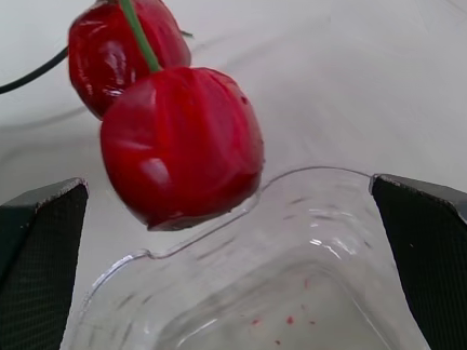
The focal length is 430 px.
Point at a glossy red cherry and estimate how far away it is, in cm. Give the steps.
Pixel: (182, 136)
Edges: (109, 175), (255, 116)
Apparent span = √((255 - 109)² + (175 - 116)²) = 157 px
Actual span ≈ 2.7 cm
Depth = focal length · actual span / apparent span = 430 · 2.7 / 157 = 7.4 cm
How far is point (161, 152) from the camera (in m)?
0.070
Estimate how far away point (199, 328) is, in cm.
22.3
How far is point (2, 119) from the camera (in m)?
0.322
